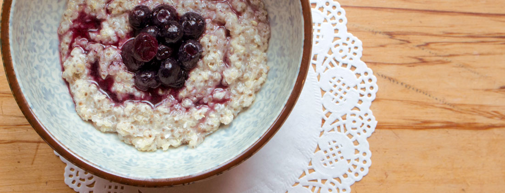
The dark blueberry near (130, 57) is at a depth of 0.23m.
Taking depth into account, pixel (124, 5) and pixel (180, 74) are 0.04m apart.
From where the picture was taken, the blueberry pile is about 0.23m away.
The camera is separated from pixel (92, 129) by 0.23m.
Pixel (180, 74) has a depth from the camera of 0.23m.
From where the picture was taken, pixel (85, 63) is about 0.23m away.
